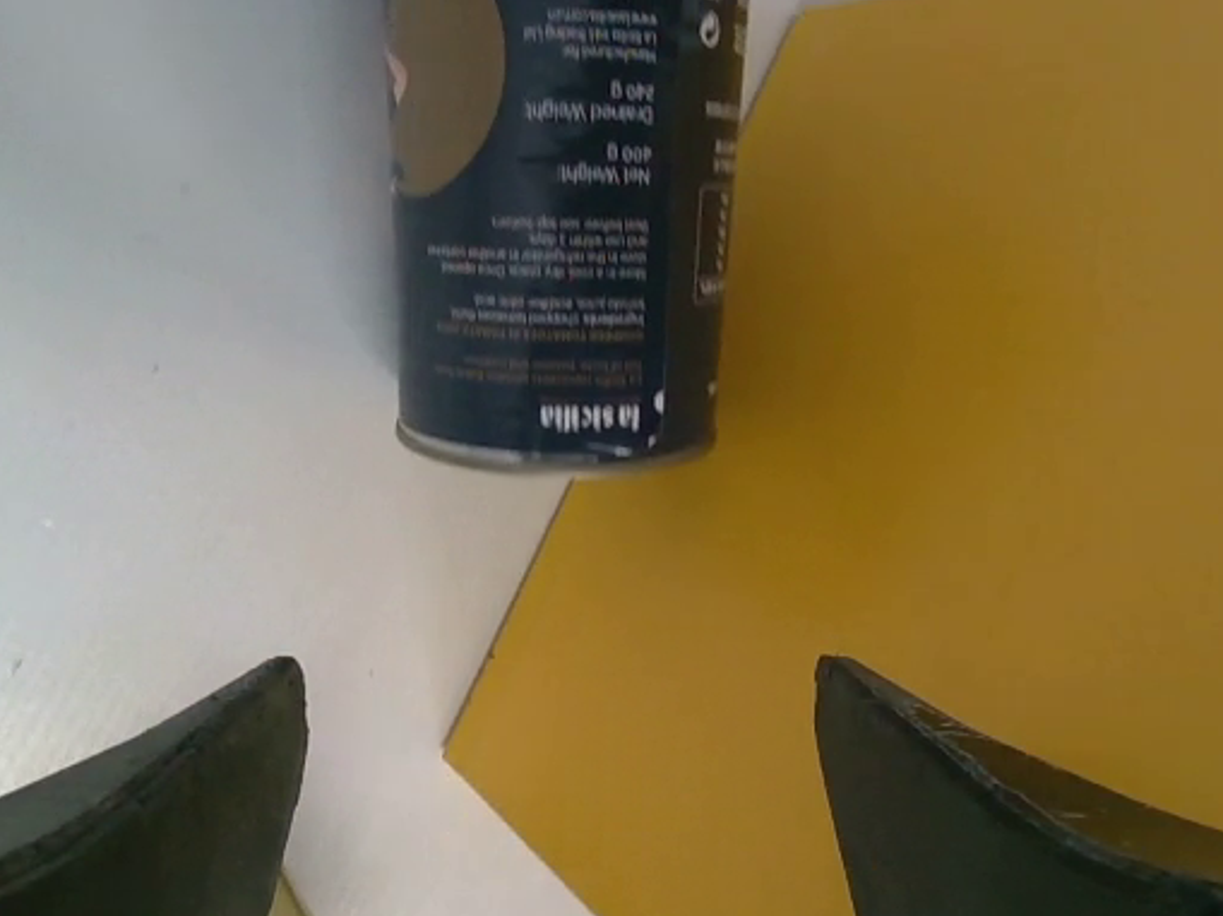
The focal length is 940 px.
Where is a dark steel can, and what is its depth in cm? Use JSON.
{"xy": [568, 116], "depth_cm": 16.5}
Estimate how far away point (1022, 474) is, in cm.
18.2
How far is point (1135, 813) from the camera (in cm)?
8.6
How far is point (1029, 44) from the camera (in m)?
0.207
